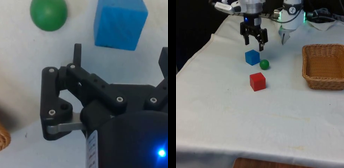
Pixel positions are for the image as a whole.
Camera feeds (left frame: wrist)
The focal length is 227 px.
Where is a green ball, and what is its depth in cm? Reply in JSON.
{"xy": [48, 10], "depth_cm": 24.5}
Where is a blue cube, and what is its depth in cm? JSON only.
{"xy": [119, 19], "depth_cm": 24.4}
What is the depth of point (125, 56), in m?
0.337
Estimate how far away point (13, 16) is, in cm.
29.1
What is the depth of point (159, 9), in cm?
29.1
